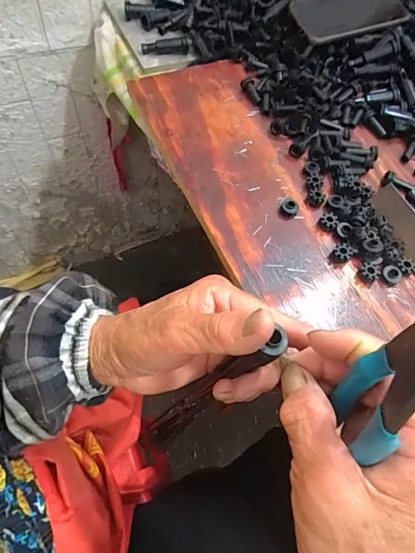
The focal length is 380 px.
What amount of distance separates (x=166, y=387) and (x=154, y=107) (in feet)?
1.222

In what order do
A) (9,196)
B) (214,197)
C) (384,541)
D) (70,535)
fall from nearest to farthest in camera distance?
(384,541), (70,535), (214,197), (9,196)

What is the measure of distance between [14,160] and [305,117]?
2.113 ft

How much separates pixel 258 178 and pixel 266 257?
0.350ft

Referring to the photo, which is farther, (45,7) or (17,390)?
(45,7)

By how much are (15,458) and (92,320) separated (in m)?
0.150

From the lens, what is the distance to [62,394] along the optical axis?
0.816 ft

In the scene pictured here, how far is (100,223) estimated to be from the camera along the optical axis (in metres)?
1.131

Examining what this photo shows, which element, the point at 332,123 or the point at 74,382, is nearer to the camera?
the point at 74,382

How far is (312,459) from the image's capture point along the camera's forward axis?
165mm

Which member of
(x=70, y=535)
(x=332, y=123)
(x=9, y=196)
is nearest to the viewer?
(x=70, y=535)

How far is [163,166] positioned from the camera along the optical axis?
742mm

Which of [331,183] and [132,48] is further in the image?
[132,48]

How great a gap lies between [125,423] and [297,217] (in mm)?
333

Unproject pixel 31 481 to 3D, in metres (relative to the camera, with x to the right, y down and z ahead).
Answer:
(-0.136, 0.159, 0.311)

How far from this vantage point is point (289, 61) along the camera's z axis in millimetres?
514

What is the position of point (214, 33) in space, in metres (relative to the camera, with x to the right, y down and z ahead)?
(0.010, -0.354, 0.542)

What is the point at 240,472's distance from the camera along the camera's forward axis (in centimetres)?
47.4

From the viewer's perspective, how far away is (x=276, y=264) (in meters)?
0.380

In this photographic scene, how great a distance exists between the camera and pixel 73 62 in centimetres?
68.8

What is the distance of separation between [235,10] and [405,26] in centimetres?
24.5

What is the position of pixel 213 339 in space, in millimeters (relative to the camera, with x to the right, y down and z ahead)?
(3, 33, 204)

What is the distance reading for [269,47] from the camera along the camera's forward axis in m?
0.527
